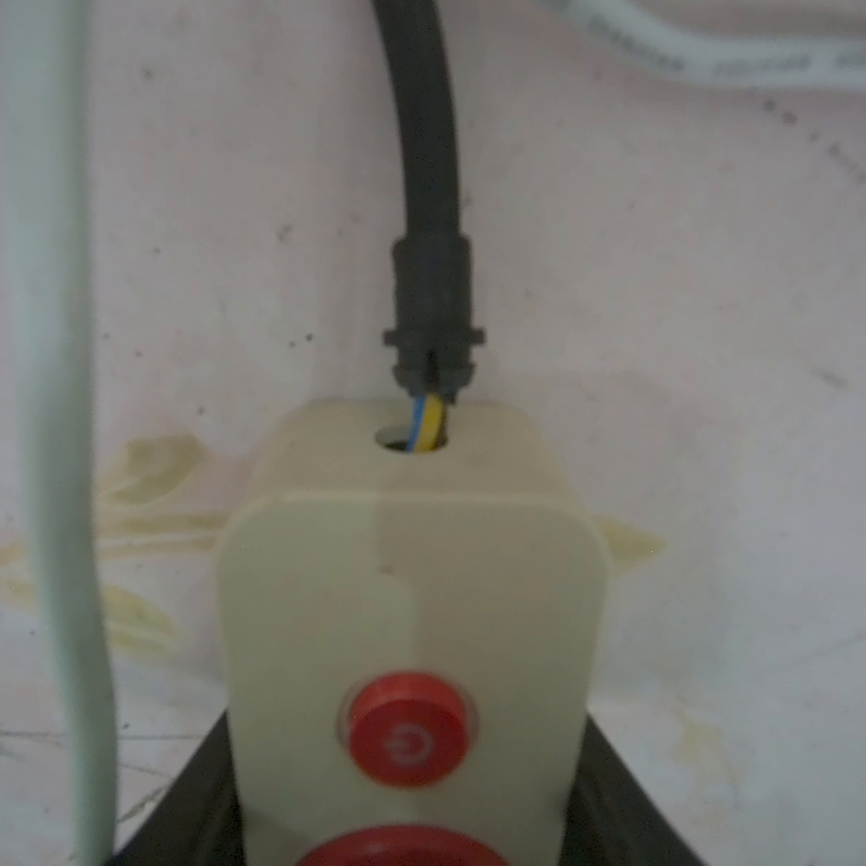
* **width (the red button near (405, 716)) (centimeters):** 1.6
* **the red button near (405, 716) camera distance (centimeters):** 6.4
